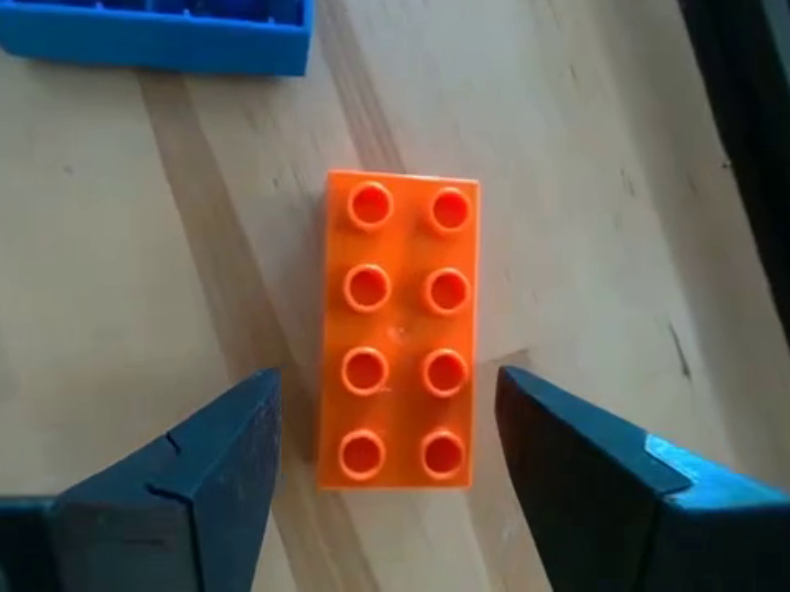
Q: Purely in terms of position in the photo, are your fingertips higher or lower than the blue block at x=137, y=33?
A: Lower
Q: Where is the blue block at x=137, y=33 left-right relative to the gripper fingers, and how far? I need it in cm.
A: 5.2 centimeters to the left
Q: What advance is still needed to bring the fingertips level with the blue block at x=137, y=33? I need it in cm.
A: About 2.2 centimeters
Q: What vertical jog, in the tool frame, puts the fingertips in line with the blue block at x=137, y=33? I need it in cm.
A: 6.8 centimeters up
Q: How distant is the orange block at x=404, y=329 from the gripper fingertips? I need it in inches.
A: About 0.5 inches
